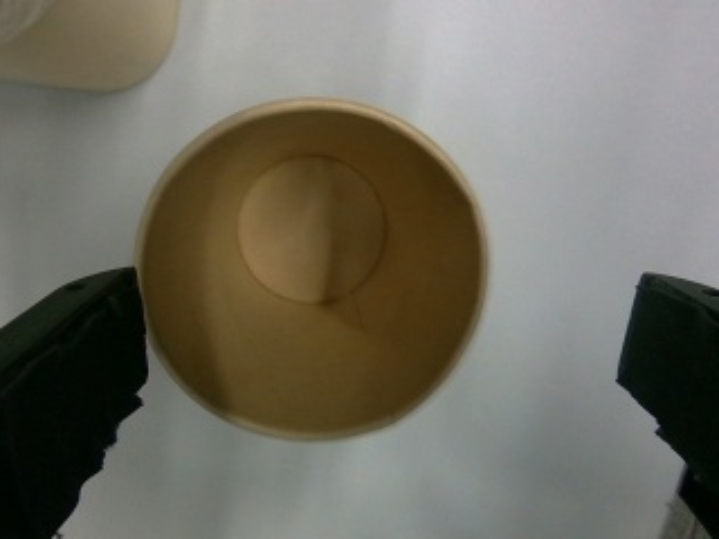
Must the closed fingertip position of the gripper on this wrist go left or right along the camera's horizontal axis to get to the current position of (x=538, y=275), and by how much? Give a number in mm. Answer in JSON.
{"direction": "right", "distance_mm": 64}

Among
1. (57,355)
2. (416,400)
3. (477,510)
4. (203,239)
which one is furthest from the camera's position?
(477,510)

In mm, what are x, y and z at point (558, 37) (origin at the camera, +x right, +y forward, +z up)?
(69, 173, 81)

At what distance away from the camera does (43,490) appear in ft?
0.200

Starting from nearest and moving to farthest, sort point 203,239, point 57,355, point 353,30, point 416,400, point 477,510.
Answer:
point 57,355, point 416,400, point 203,239, point 353,30, point 477,510

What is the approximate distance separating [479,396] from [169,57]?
6.75 inches

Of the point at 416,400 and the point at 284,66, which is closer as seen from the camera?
the point at 416,400

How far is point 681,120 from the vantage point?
0.601ft

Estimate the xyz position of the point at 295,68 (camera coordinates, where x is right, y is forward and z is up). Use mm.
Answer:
(-22, 166, 69)

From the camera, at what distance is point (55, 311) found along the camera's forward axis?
71 millimetres

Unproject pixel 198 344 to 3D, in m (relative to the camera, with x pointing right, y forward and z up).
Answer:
(-0.039, 0.115, -0.018)

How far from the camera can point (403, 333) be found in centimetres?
13.2

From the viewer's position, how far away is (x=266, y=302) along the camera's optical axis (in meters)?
0.163

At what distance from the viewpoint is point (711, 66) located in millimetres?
180

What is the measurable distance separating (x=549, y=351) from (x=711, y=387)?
143 mm

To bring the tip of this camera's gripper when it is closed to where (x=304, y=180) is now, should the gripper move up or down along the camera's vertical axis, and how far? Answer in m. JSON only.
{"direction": "up", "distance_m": 0.038}

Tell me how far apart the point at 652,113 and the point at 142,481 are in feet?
0.795

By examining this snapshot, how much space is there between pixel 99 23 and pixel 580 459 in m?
0.230

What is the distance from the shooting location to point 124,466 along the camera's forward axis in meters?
0.191

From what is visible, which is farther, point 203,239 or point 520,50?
point 520,50

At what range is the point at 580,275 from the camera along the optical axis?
19.3 cm

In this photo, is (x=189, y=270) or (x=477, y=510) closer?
(x=189, y=270)

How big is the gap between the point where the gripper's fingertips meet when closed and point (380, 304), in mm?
39

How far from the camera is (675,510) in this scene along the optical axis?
0.222 m

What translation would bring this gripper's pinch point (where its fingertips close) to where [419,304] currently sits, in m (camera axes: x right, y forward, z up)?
(0.012, 0.019, -0.002)

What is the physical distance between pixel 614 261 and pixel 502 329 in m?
0.050

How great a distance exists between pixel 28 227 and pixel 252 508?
141mm
